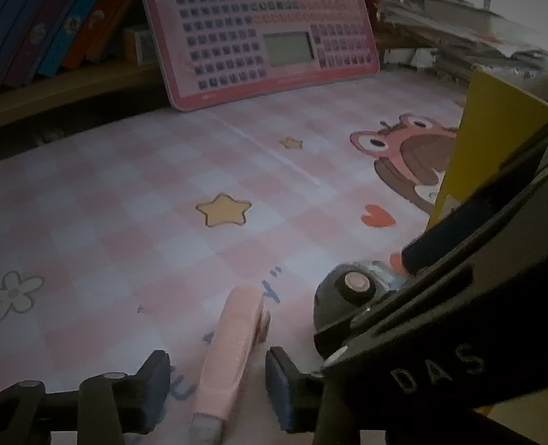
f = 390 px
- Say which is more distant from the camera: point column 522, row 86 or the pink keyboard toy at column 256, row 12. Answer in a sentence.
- Comparing how far point column 522, row 86 and the pink keyboard toy at column 256, row 12 are from the camera, the farther is the pink keyboard toy at column 256, row 12.
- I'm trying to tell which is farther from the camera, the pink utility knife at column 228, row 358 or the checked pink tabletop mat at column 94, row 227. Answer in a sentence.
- Of the pink utility knife at column 228, row 358 and the checked pink tabletop mat at column 94, row 227, the one sitting further away is the checked pink tabletop mat.
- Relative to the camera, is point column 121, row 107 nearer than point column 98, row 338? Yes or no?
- no
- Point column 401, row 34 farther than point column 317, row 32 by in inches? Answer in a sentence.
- Depth-wise, point column 401, row 34 exceeds point column 317, row 32 by 4.7 inches.
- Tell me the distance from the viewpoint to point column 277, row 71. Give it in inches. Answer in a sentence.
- Point column 277, row 71 lies at roughly 16.5 inches from the camera.
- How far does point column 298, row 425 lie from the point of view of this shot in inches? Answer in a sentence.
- From where the picture was taken, point column 298, row 425 is about 3.8 inches away.
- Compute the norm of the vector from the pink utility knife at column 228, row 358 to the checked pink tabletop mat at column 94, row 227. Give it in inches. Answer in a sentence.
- The direct distance between the pink utility knife at column 228, row 358 and the checked pink tabletop mat at column 94, row 227 works out to 5.6 inches.
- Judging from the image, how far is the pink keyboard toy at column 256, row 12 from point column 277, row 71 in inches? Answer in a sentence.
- A straight line from the pink keyboard toy at column 256, row 12 to point column 277, row 71 would be 2.9 inches long.
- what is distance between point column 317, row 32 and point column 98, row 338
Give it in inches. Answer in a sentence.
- Point column 98, row 338 lies at a distance from point column 317, row 32 of about 16.8 inches.
